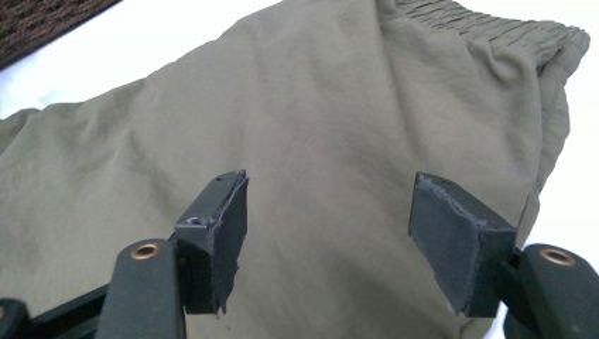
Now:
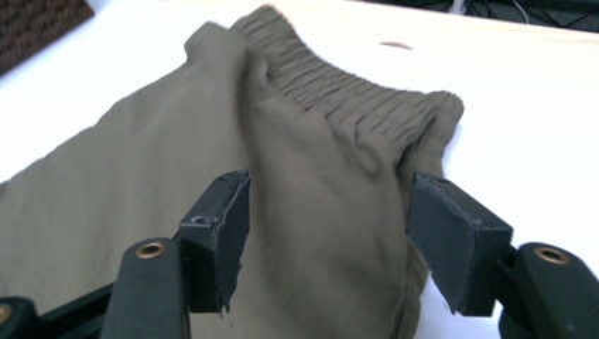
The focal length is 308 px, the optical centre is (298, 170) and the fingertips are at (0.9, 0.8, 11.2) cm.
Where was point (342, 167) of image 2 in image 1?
[474, 76]
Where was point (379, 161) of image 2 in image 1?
[519, 68]
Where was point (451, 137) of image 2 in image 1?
[574, 70]
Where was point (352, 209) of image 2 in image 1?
[483, 114]
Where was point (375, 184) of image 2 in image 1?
[509, 90]
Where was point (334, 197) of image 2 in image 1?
[463, 103]
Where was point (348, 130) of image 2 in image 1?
[484, 44]
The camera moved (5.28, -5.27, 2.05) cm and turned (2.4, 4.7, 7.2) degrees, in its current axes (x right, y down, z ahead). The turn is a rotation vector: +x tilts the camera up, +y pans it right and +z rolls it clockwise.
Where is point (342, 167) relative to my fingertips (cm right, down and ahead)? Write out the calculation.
Match in image 1: (474, 76)
Lens distortion: small
With the camera's turn undone = (474, 76) rotated by (-2.4, -4.7, -7.2) degrees = (429, 75)
Parallax in y = 75 - 167 = -92 px
Pixels from centre = 75 - 170 = -95 px
Depth = (focal length * move down - pixels from centre * move ahead) / parallax = (308 * (-5.27) - (-95) * 2.05) / (-92) = (-1623.16 - (-194.75)) / (-92) = -1428.41 / (-92) = 15.5 cm
Right of the camera = (x - centre x) * depth / focal length = (342 - 298) * 15.5 / 308 = 2.2 cm
Down from the camera = (y - centre y) * depth / focal length = (167 - 170) * 15.5 / 308 = -0.2 cm
From the fingertips = (right, down, depth) - fingertips = (2.2, -0.2, 15.5) - (0.9, 0.8, 11.2) = (1.3, -1.0, 4.3) cm
Between the fingers? no
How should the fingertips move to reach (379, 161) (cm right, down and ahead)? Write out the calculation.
Match in image 1: (519, 68)
Lens distortion: small
With the camera's turn undone = (519, 68) rotated by (-2.4, -4.7, -7.2) degrees = (468, 63)
Parallax in y = 63 - 161 = -98 px
Pixels from centre = 63 - 170 = -107 px
Depth = (focal length * move down - pixels from centre * move ahead) / parallax = (308 * (-5.27) - (-107) * 2.05) / (-98) = (-1623.16 - (-219.35)) / (-98) = -1403.81 / (-98) = 14.3 cm
Right of the camera = (x - centre x) * depth / focal length = (379 - 298) * 14.3 / 308 = 3.8 cm
Down from the camera = (y - centre y) * depth / focal length = (161 - 170) * 14.3 / 308 = -0.4 cm
From the fingertips = (right, down, depth) - fingertips = (3.8, -0.4, 14.3) - (0.9, 0.8, 11.2) = (2.9, -1.2, 3.1) cm
Between the fingers? no
